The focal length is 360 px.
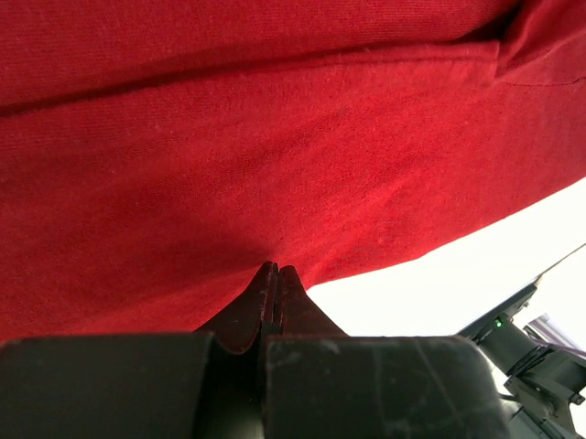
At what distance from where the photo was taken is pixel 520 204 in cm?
20.6

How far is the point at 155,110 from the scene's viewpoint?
3.44 inches

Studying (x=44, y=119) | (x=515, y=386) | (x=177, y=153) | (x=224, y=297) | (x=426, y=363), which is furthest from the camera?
(x=515, y=386)

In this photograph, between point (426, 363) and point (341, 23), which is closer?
point (426, 363)

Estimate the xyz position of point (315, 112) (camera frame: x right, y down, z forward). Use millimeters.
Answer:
(6, -35, 113)

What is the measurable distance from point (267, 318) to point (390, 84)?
86 mm

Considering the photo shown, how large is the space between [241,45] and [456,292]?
0.327m

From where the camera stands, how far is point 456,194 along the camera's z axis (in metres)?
0.177

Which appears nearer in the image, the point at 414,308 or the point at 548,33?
the point at 548,33

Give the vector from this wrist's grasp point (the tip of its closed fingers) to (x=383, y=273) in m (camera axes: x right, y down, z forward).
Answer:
(0.062, 0.015, 0.080)

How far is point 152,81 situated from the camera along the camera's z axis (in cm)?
8.7

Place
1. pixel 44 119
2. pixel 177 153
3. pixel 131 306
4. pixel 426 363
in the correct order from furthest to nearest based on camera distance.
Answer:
pixel 131 306
pixel 177 153
pixel 44 119
pixel 426 363

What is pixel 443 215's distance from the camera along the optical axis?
18.1 cm

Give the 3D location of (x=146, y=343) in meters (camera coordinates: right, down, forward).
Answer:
(-0.014, 0.011, 0.033)

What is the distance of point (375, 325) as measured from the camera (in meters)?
0.283

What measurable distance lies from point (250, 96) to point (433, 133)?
88 millimetres

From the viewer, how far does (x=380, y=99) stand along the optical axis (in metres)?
0.124

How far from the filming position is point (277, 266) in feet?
0.463

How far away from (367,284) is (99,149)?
17.8 cm

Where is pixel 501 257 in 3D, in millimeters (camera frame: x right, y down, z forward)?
(205, 33, 354)

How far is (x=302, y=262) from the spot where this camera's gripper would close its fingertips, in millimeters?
16

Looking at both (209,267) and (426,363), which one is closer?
(426,363)

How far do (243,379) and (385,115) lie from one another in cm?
10.9

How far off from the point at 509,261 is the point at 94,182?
1.338ft

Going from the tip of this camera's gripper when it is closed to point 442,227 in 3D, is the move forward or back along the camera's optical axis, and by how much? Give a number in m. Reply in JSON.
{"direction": "forward", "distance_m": 0.036}

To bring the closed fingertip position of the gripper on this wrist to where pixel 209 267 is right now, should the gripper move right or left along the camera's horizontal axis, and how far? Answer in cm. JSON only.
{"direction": "left", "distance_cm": 2.7}

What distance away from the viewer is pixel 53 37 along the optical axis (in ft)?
0.241
